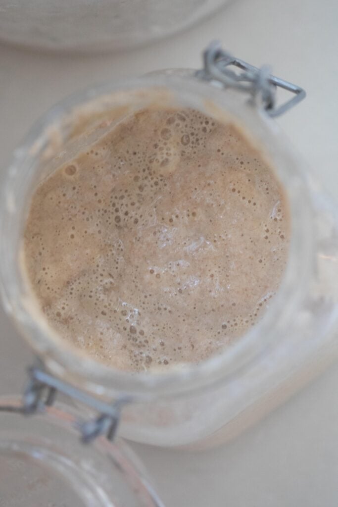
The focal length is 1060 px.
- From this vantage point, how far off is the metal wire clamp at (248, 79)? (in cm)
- 33.7 centimeters.
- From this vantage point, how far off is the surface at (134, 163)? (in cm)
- 37.9 centimeters.
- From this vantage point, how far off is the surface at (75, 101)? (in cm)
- 33.0 centimeters.
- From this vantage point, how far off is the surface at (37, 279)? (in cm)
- 37.5 centimeters.
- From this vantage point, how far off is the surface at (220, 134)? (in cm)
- 37.5 centimeters.
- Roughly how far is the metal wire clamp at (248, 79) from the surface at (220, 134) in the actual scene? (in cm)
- 4.1 centimeters.
